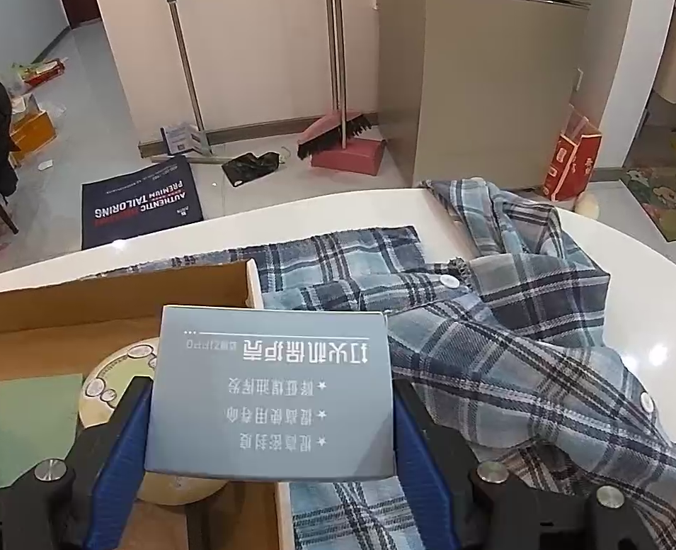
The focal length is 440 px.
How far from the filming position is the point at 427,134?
1.205 meters

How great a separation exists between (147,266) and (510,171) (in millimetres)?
1338

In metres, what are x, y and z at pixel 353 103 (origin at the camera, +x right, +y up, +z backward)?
(0.074, 0.645, -1.567)

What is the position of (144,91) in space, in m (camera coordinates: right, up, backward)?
(-0.689, 0.679, -1.379)

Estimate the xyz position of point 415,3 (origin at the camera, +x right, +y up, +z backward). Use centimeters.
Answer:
(22.7, 69.5, -96.1)

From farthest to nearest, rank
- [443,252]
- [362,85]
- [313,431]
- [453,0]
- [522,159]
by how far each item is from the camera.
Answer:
1. [362,85]
2. [522,159]
3. [453,0]
4. [443,252]
5. [313,431]

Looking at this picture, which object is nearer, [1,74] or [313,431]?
[313,431]

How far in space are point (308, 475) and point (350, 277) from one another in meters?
0.173

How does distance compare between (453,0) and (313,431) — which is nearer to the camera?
(313,431)

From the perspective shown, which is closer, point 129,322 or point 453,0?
point 129,322

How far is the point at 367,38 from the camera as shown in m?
1.368

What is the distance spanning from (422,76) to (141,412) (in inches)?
45.38

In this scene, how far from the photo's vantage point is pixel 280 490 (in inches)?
6.09

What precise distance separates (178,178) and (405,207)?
1.345m

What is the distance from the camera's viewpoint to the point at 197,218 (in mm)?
1350

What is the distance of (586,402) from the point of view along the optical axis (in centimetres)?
17.8

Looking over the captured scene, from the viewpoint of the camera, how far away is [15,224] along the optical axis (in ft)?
4.431

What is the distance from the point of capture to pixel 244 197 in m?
1.415

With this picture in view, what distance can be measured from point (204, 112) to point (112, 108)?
0.807 metres

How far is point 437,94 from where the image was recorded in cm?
110.4

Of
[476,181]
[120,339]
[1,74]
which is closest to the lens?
[120,339]

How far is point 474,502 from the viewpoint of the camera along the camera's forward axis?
0.241ft

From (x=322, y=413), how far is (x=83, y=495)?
60 millimetres
